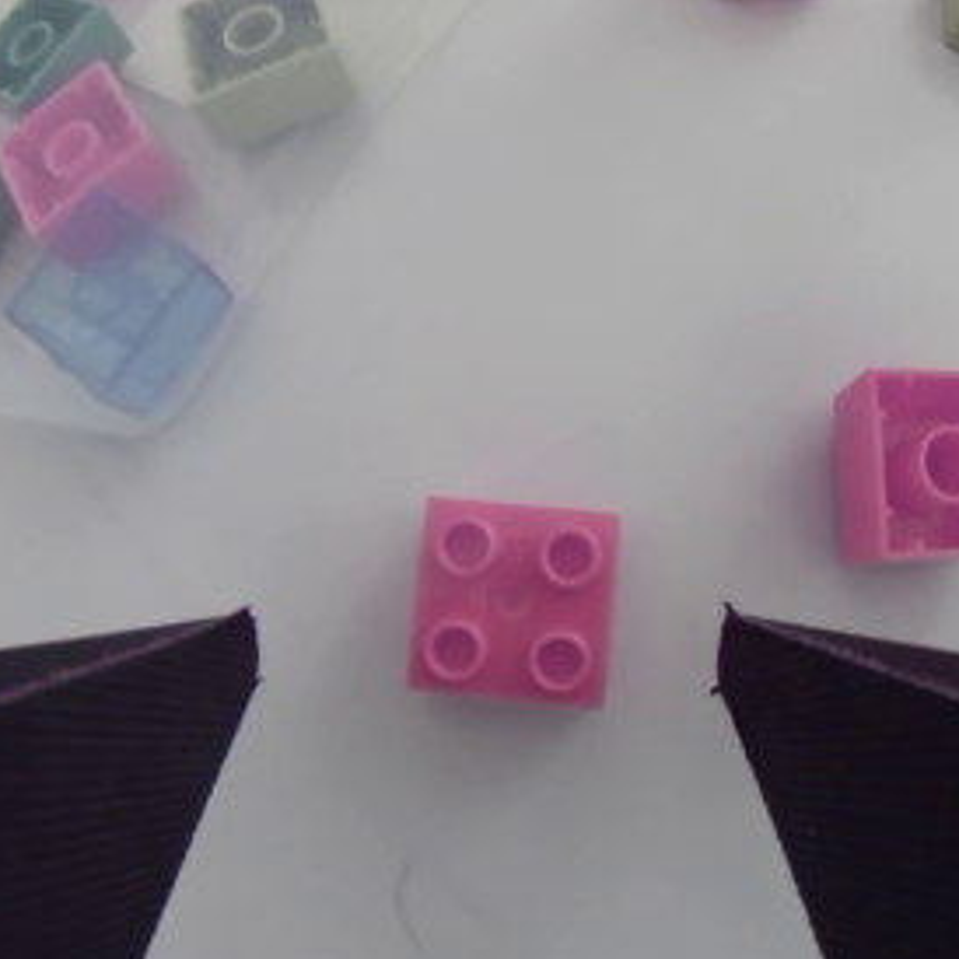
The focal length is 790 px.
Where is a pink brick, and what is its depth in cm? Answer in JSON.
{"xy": [512, 561], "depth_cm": 12.2}
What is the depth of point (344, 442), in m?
0.149
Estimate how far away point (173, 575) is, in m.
0.147
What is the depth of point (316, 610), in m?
0.143
